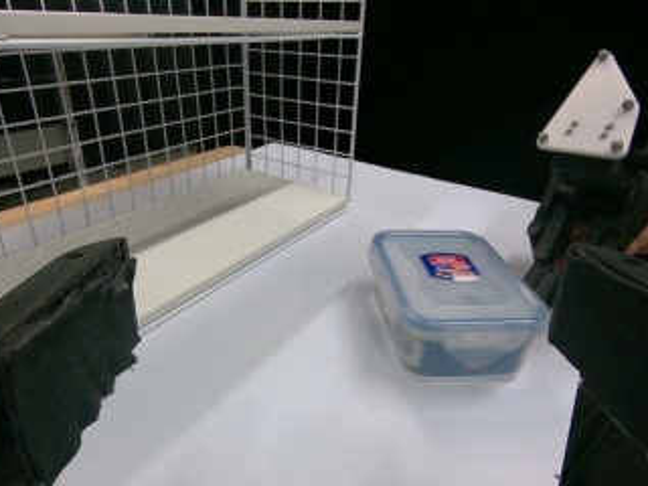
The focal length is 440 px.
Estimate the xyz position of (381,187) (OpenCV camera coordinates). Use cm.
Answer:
(7.6, -7.4, 59.1)

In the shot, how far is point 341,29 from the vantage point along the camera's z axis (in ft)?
1.35

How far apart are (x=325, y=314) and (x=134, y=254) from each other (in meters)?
0.18

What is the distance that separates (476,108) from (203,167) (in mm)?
458

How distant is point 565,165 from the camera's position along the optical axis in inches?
12.41

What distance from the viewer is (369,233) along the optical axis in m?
0.47

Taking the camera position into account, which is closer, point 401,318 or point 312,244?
point 401,318

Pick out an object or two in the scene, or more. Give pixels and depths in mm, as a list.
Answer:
- container [450, 298]: 279 mm

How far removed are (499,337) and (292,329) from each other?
13.9 centimetres

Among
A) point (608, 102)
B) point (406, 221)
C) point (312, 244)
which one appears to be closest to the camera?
point (608, 102)

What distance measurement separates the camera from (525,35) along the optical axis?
671mm

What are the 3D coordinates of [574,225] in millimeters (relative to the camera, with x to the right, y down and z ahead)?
(189, -13, 342)

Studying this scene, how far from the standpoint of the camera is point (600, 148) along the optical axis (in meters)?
0.28

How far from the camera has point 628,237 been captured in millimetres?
314

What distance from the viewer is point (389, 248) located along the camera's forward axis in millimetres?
336

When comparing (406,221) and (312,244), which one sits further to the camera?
(406,221)

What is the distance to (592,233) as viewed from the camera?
0.32 meters

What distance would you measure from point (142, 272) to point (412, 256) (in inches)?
8.41
